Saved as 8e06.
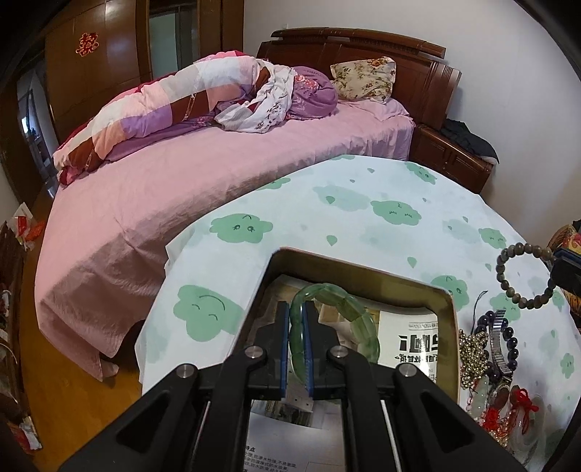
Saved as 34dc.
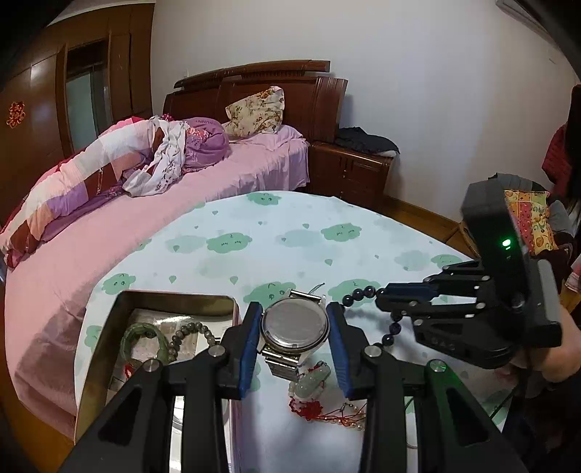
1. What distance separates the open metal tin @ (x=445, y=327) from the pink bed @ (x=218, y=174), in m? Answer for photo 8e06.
0.607 m
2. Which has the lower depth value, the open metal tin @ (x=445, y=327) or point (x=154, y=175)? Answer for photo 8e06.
the open metal tin @ (x=445, y=327)
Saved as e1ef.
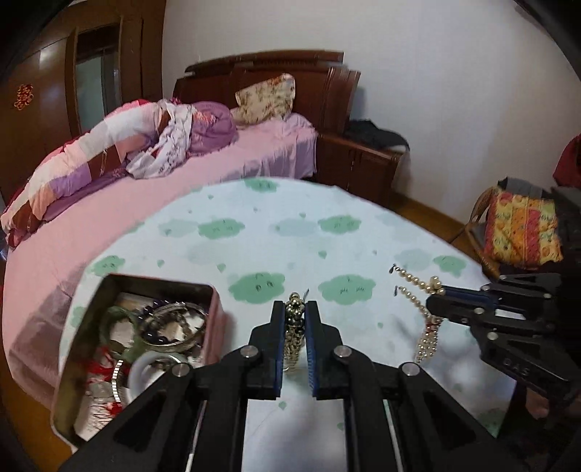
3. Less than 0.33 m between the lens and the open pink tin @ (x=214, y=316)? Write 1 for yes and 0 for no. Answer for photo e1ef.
1
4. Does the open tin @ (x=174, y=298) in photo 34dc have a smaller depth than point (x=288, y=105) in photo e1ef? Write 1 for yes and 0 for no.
1
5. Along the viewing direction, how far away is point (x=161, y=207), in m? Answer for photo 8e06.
0.486 m
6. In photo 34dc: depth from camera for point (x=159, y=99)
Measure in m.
2.148 m
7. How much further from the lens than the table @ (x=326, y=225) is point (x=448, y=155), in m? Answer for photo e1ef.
0.850 m
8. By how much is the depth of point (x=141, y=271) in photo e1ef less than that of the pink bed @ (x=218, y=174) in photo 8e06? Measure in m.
0.318 m
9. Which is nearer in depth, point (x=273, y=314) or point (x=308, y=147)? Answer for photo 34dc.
point (x=273, y=314)
